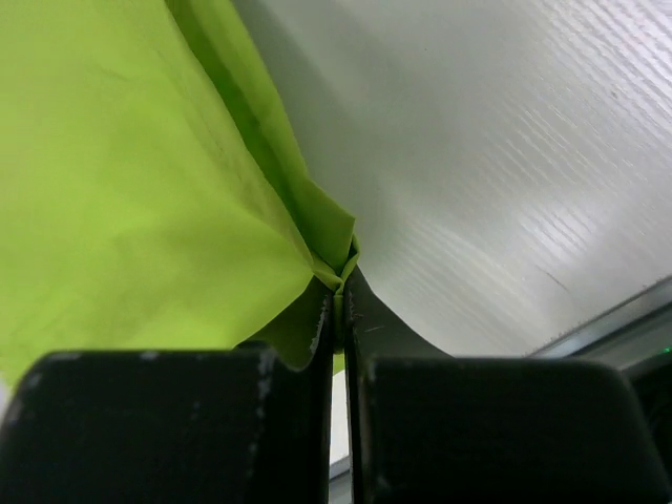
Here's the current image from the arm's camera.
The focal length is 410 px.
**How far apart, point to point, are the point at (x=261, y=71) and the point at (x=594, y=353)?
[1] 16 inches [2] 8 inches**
[2]

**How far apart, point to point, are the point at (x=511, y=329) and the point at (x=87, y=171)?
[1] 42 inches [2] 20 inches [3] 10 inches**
[3]

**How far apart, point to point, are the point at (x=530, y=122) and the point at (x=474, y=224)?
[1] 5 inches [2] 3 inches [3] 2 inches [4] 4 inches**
[3]

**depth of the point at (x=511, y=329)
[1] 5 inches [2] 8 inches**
[2]

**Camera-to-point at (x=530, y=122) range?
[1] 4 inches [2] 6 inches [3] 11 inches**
[2]

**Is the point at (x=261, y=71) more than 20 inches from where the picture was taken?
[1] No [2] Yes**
[1]

